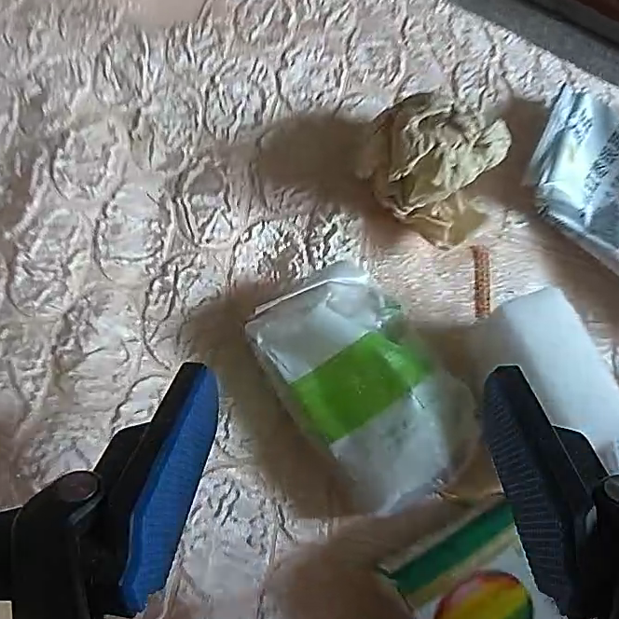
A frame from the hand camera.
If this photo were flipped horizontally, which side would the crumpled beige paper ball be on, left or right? left
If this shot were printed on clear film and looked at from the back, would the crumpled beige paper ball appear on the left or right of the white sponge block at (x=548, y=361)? right
